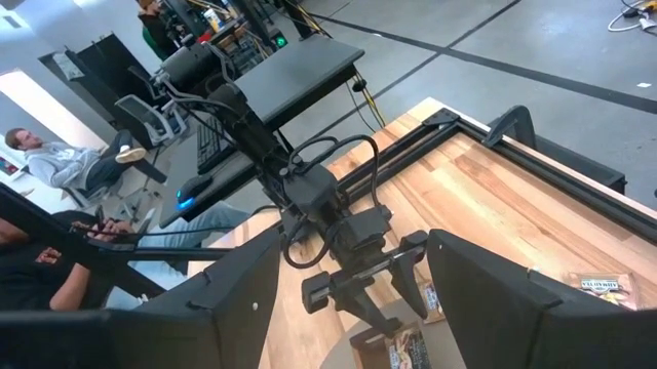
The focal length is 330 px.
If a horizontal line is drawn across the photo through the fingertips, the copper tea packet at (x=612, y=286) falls below it.
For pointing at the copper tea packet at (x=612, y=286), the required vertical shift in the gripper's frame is down.
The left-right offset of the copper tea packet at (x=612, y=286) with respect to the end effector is 12 in right.
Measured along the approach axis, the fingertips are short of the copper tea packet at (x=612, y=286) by 8 in.
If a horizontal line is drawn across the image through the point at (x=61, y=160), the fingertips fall below it.
